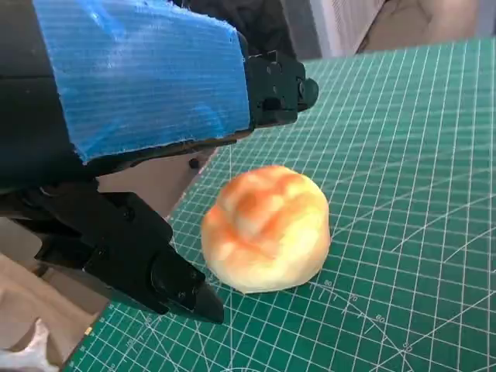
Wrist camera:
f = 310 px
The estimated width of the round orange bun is 7.4 centimeters.
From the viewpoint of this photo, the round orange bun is 15.9 centimeters away.
